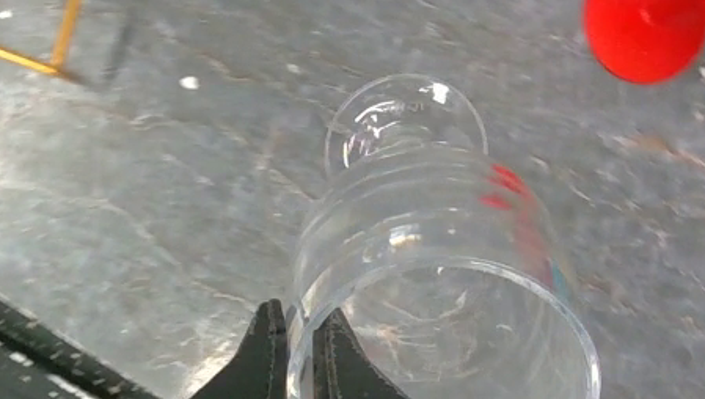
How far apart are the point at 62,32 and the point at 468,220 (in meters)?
0.28

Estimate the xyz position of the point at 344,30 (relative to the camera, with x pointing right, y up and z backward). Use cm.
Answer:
(-0.5, 8.9, -36.5)

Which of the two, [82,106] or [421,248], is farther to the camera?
[82,106]

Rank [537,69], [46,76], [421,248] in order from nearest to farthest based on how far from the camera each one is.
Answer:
[421,248]
[46,76]
[537,69]

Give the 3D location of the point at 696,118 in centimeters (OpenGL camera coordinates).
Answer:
(19.5, 4.6, -40.0)

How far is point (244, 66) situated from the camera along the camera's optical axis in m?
0.36

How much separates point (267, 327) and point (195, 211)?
0.803ft

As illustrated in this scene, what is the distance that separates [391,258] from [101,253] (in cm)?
26.3

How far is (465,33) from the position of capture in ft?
1.23

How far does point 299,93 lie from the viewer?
1.191 ft

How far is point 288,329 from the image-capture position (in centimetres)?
12.4

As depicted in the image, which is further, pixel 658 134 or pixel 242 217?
pixel 658 134

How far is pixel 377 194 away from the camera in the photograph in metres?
0.15

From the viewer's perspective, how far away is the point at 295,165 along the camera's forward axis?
365 mm

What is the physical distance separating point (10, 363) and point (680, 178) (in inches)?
15.21

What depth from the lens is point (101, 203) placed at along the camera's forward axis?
349 millimetres

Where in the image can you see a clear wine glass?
[441,283]

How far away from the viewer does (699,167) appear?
402 mm
